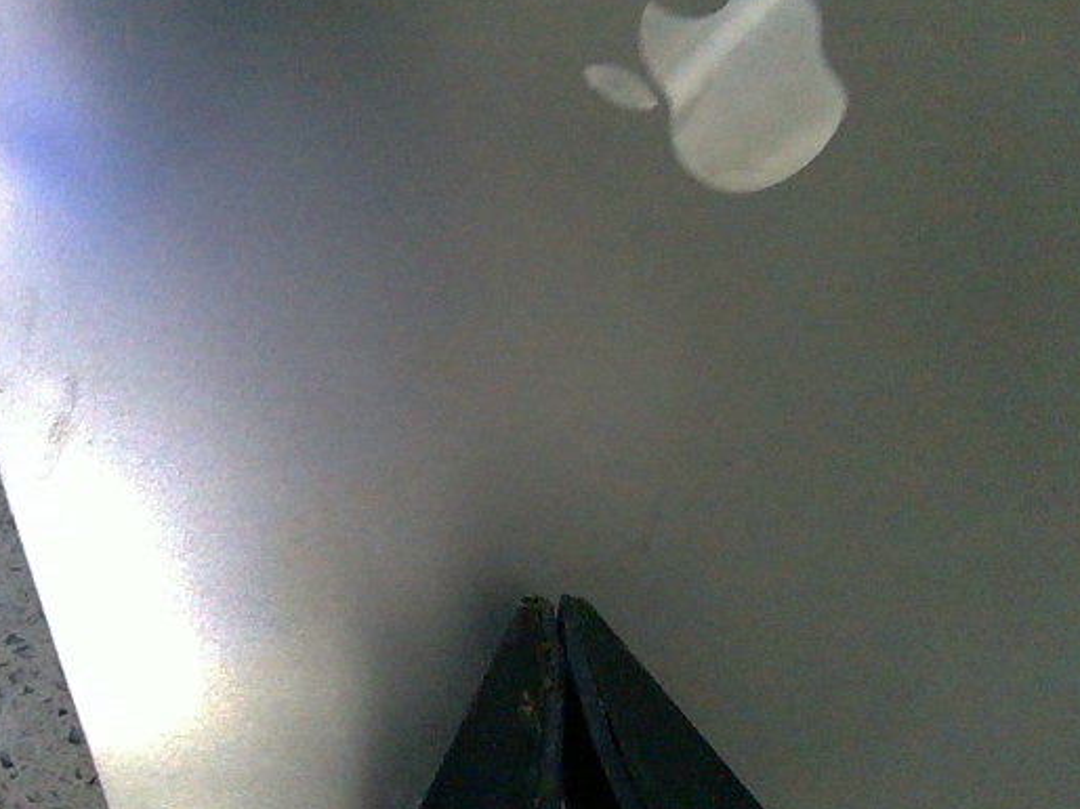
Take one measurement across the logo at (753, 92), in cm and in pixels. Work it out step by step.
True span ≈ 2.8 cm
Edge pixels: (665, 9), (818, 153)
Span in the image = √((818 − 665)² + (153 − 9)²) = 210 px
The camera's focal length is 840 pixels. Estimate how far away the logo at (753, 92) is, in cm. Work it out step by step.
Distance = focal length × true span / span in the image = 840 × 2.8 / 210 = 11.2 cm
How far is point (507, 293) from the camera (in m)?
0.104
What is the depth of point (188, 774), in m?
0.102
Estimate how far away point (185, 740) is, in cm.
10.2
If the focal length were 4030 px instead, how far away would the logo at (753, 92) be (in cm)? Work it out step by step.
Distance = focal length × true span / span in the image = 4030 × 2.8 / 210 = 53.7 cm
